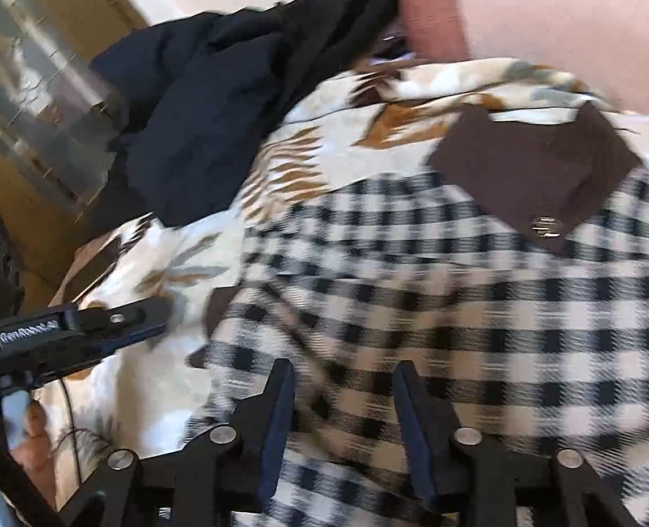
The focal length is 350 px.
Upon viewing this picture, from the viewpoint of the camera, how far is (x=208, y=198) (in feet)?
1.26

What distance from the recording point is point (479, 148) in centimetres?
24.7

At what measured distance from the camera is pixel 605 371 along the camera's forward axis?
0.12 metres

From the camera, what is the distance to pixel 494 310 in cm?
17.5

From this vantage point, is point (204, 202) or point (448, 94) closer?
point (448, 94)

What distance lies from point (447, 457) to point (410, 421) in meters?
0.02

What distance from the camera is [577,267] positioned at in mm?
169

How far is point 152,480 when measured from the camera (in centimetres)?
6.3

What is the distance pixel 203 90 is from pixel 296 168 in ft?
0.51

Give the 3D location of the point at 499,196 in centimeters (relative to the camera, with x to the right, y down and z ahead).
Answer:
(12.4, -4.9, 22.4)

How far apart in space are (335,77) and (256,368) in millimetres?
336

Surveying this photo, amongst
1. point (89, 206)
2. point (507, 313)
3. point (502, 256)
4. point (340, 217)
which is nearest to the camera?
point (507, 313)

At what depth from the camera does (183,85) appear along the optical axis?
0.36m

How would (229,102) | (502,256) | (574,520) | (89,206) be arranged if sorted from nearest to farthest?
(574,520) < (502,256) < (229,102) < (89,206)

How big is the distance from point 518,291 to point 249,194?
28.7cm

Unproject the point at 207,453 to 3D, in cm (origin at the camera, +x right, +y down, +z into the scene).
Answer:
(-2.8, 4.4, 7.0)

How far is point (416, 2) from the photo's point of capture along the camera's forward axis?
1.070 ft

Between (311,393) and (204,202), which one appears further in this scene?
(204,202)

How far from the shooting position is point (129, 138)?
47.6cm

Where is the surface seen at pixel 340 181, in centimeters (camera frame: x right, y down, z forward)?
(1.5, -7.8, 32.3)

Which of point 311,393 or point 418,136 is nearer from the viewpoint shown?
point 311,393

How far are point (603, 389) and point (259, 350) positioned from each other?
203 mm

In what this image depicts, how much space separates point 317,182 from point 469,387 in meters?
0.24
